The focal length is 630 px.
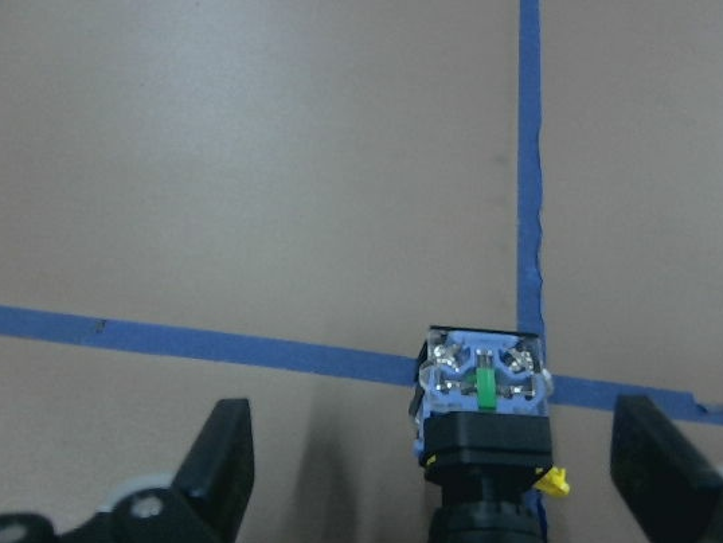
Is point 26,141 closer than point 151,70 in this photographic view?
Yes

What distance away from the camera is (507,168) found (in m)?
0.244

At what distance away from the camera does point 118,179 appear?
9.10 inches

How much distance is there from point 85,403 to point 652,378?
0.586 feet

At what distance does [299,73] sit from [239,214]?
0.243ft

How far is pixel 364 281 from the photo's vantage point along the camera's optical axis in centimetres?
21.6

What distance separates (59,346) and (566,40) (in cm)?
24.2

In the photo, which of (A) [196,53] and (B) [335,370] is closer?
(B) [335,370]

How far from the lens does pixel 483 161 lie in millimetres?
245

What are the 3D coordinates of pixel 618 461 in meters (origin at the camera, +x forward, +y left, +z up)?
(0.141, -0.058, -0.043)

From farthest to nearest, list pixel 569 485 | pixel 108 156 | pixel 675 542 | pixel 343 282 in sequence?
pixel 108 156 > pixel 343 282 > pixel 569 485 > pixel 675 542

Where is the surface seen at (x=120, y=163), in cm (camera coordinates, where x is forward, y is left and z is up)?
(23.5, 8.9, 4.0)

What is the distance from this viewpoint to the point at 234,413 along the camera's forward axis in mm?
141

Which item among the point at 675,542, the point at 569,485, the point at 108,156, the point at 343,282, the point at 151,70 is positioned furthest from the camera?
the point at 151,70

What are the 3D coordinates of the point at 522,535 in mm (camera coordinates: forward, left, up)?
(151, -39, -64)

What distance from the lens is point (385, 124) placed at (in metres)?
0.252

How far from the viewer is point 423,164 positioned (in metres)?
0.243

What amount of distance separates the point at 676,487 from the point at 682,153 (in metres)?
0.184

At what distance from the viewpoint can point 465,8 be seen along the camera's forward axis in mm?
290

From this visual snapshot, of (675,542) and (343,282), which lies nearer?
(675,542)

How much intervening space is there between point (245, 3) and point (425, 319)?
0.171 m

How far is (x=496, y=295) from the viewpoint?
0.709ft

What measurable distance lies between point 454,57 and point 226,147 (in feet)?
0.355
